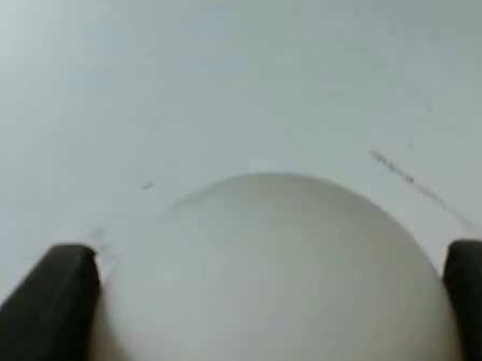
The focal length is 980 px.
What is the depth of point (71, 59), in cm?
18.2
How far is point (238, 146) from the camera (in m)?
0.177
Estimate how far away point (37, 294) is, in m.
0.102
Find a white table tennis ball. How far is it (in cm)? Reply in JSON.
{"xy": [275, 331], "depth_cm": 8.1}
